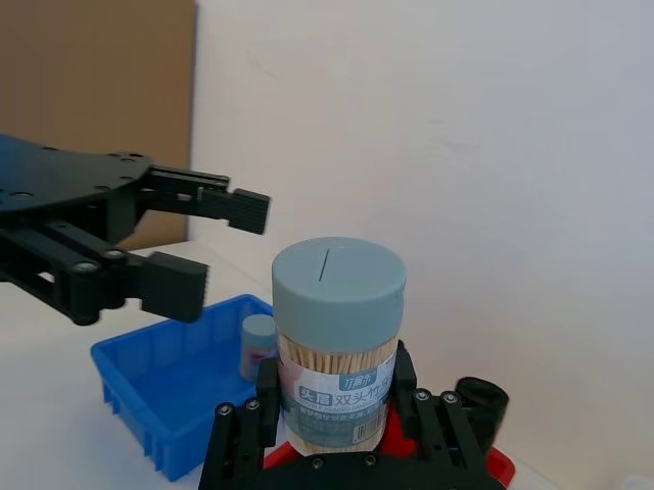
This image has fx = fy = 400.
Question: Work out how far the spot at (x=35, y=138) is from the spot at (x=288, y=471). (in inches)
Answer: 30.6 inches

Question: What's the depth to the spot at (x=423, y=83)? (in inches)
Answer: 19.7 inches

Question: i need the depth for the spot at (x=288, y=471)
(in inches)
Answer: 4.2 inches

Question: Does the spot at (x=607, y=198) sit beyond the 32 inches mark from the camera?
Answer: no

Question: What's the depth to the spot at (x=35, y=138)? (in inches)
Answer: 26.4 inches

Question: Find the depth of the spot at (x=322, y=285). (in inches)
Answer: 4.8 inches

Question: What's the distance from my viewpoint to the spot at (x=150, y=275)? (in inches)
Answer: 5.2 inches

